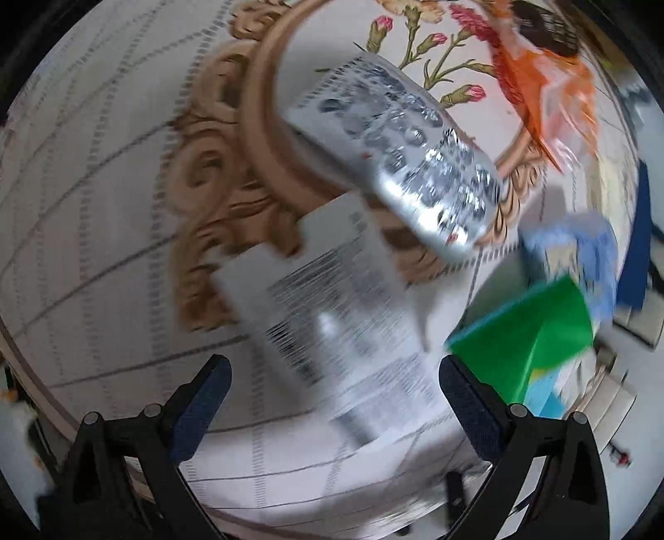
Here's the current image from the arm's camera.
How far off is the surface at (120, 321) from whoever took this picture?
112 mm

How far off is the surface at (272, 192) from whoever took this picture?
113 mm

How far off is the surface at (120, 246) from whoever took this picture?
103 mm

How far off is the surface at (154, 376) from whoever took this picture?
123 mm

How far off is the surface at (330, 374) from whoever took this picture?
141 mm

How far off is the surface at (340, 312) from whoever took this picture?
135 mm

depth of the surface at (279, 163)
110 mm

How much is the distance from the surface at (120, 246) to the surface at (120, 321)?
45 mm

